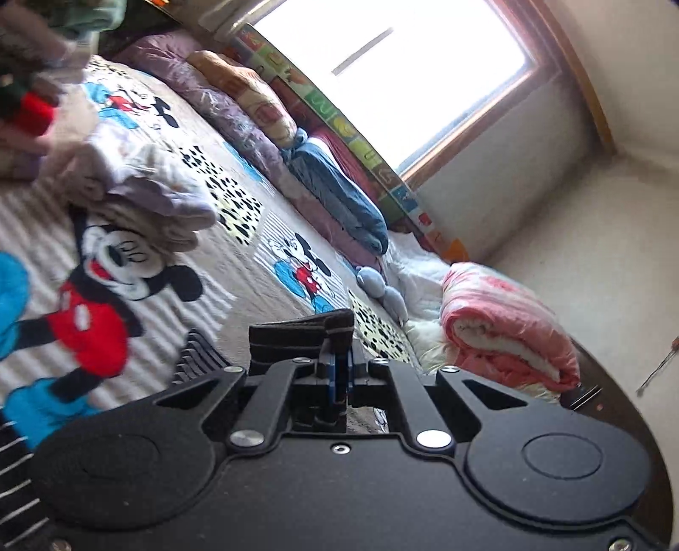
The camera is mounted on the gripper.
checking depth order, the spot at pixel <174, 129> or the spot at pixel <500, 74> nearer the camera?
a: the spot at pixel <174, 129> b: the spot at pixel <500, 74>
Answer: a
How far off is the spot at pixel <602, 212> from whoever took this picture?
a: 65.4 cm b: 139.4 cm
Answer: b
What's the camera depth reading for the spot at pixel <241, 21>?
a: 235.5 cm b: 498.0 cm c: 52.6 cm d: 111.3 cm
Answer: d
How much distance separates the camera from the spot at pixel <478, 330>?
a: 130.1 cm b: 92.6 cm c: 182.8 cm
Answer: b
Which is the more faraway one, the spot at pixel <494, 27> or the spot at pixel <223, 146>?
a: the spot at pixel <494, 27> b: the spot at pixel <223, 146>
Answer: a
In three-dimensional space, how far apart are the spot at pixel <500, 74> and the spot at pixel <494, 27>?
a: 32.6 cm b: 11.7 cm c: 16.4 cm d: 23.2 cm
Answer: a
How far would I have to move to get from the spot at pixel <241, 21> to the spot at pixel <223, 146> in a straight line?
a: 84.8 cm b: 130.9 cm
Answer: a
